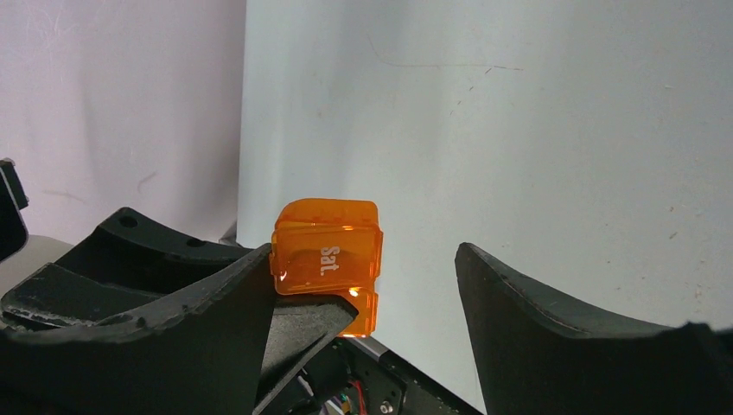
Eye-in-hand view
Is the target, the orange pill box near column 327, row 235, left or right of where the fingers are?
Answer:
left
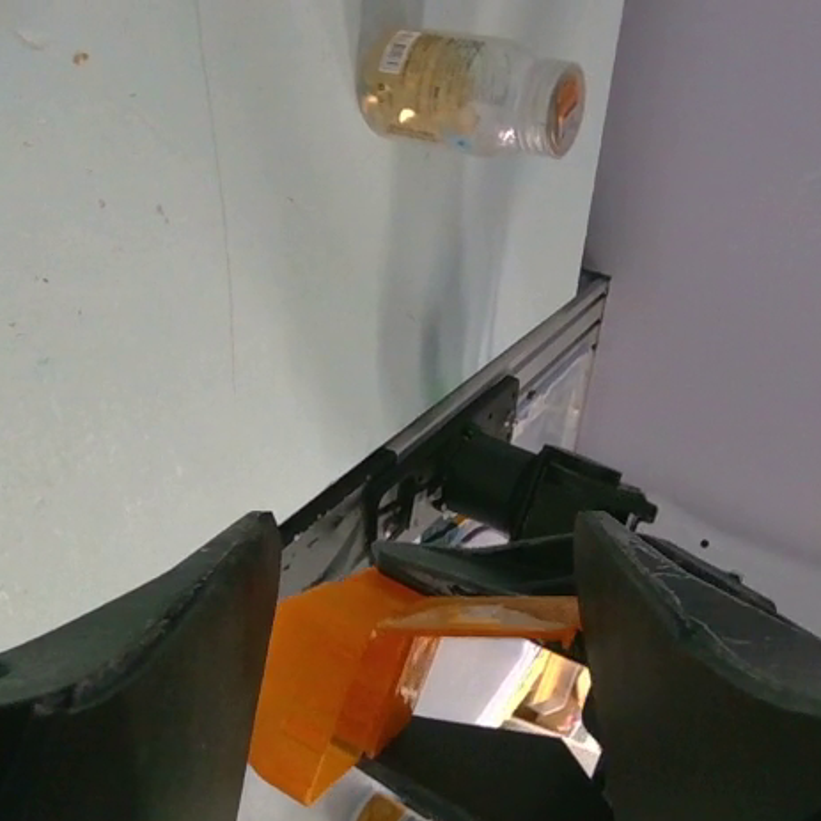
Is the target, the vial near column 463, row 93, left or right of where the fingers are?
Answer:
right
